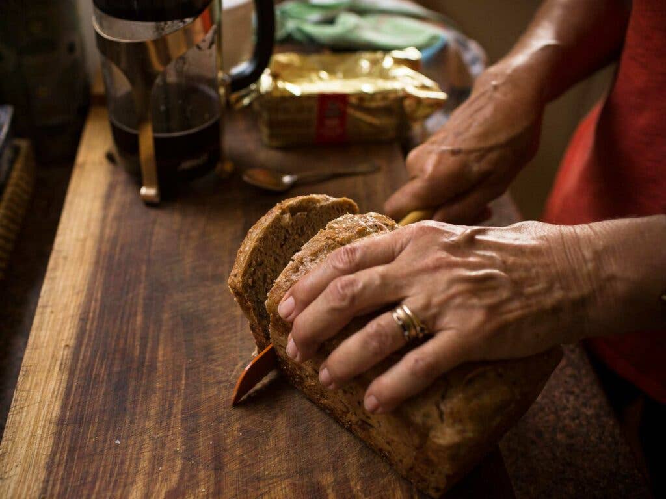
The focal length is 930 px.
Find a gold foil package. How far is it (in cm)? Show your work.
Pixel: (342, 98)
Endpoints: (253, 104), (443, 92)
Size in the image = √((443 - 253)² + (104 - 92)²) = 190 px
True size ≈ 16.6 cm
Distance from the camera = focal length · true size / size in the image = 930 · 16.6 / 190 = 81.3 cm
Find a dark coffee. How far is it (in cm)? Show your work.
Pixel: (178, 143)
Endpoints: (113, 137), (218, 129)
Size in the image = √((218 - 113)² + (137 - 129)²) = 105 px
True size ≈ 8.5 cm
Distance from the camera = focal length · true size / size in the image = 930 · 8.5 / 105 = 75.3 cm
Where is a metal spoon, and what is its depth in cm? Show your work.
Pixel: (304, 177)
Endpoints: (246, 181), (378, 169)
Size in the image = √((378 - 246)² + (181 - 169)²) = 133 px
True size ≈ 11.1 cm
Distance from the camera = focal length · true size / size in the image = 930 · 11.1 / 133 = 77.6 cm
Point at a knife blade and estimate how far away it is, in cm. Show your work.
Pixel: (269, 351)
Endpoints: (231, 397), (431, 210)
Size in the image = √((431 - 231)² + (397 - 210)²) = 274 px
True size ≈ 18.0 cm
Distance from the camera = focal length · true size / size in the image = 930 · 18.0 / 274 = 61.1 cm
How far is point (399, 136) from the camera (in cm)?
83.3
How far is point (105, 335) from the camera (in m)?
0.643
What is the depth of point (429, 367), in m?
0.524
